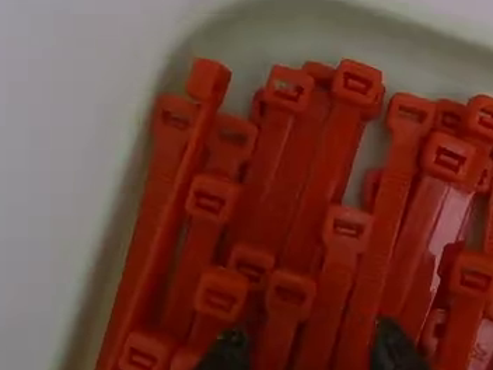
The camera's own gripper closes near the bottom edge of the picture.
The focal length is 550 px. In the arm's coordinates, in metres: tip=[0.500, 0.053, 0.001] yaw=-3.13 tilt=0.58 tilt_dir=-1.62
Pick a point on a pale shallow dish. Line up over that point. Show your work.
Pale shallow dish: at (255, 35)
Where the gripper would land: (309, 338)
Offset right in the image ≈ -0.011 m
Offset up in the image ≈ 0.061 m
Image right, in the arm's axes = (cos(yaw), sin(yaw)) = (cos(-3.13), sin(-3.13)) = (-1.000, -0.012)
Image up, in the arm's axes = (-sin(yaw), cos(yaw)) = (0.012, -1.000)
Move = offset right × image right + offset up × image up = -0.011 × (-1.000, -0.012) + 0.061 × (0.012, -1.000) = (0.012, -0.061) m
New position = tip + move = (0.500, 0.053) + (0.012, -0.061) = (0.512, -0.008) m
Distance to move = √(0.012² + (-0.061)²) = 0.062 m
Lined up already (within 0.02 m)? 0.062 ≥ 0.02, so no
